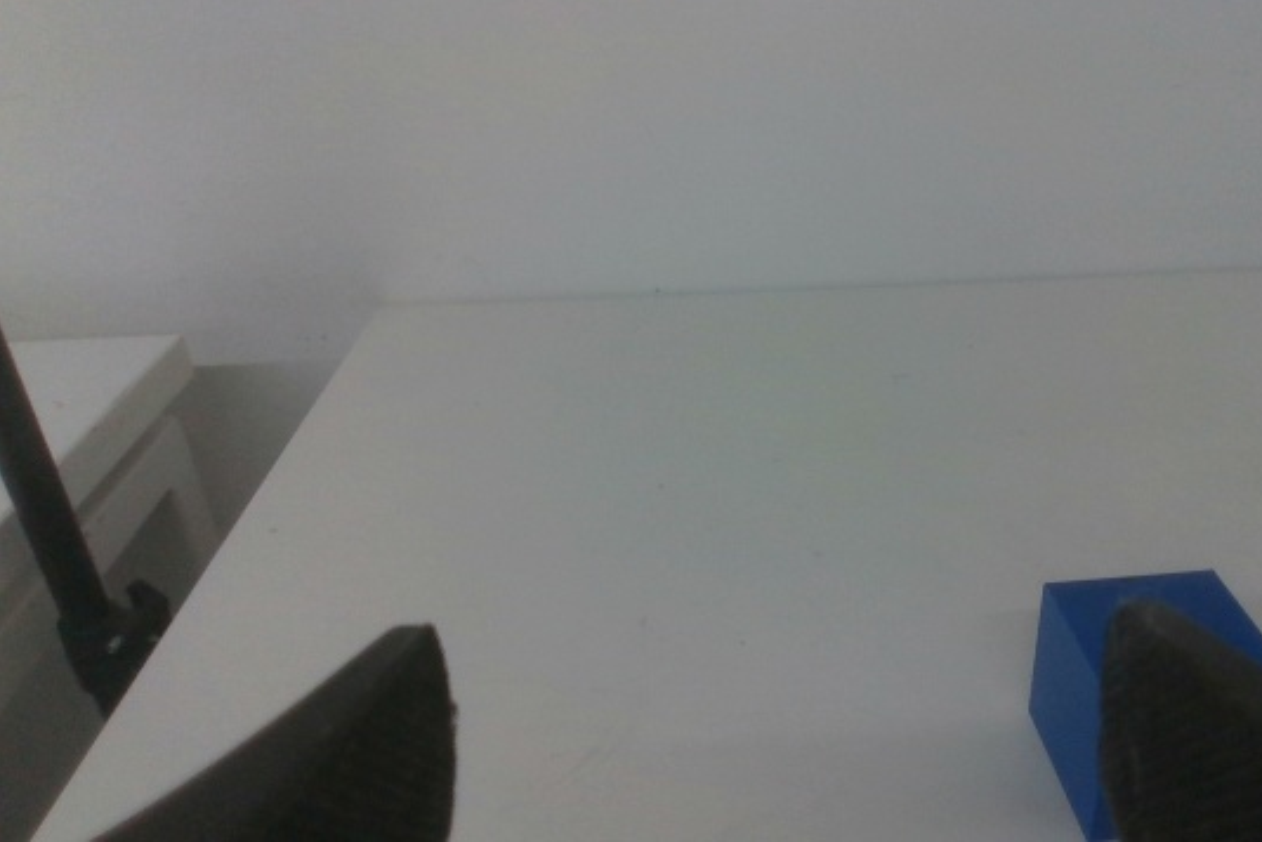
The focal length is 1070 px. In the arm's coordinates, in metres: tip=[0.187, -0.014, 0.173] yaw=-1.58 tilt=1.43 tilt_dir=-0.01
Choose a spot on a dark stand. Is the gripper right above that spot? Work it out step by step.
Dark stand: pixel (53, 560)
Where the gripper would land: below the picture
Gap right in the picture ≈ -0.281 m
Gap up in the picture ≈ 0.257 m
Picture right, in the arm's axes = (cos(yaw), sin(yaw)) = (cos(-1.58), sin(-1.58)) = (-0.009, -1.000)
Picture up, in the arm's axes = (-sin(yaw), cos(yaw)) = (1.000, -0.009)
Move = gap right × picture right + gap up × picture up = -0.281 × (-0.009, -1.000) + 0.257 × (1.000, -0.009) = (0.260, 0.279) m
New position = tip + move = (0.187, -0.014) + (0.260, 0.279) = (0.447, 0.265) m
Length of the move = √(0.260² + 0.279²) = 0.381 m
Lined up (within 0.02 m)? 0.381 ≥ 0.02, so no
